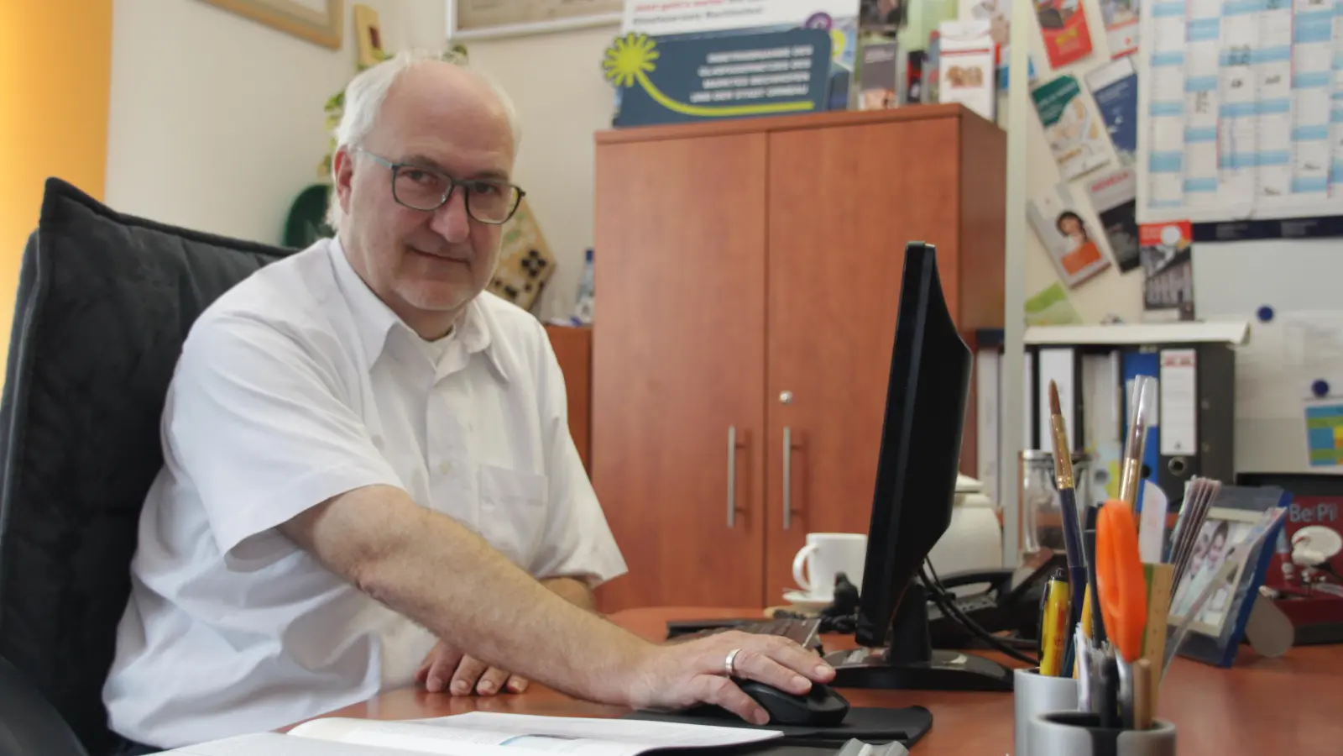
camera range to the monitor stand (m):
1.70
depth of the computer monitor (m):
1.55
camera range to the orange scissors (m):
1.10
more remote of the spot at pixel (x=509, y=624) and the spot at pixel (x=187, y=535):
spot at pixel (x=187, y=535)
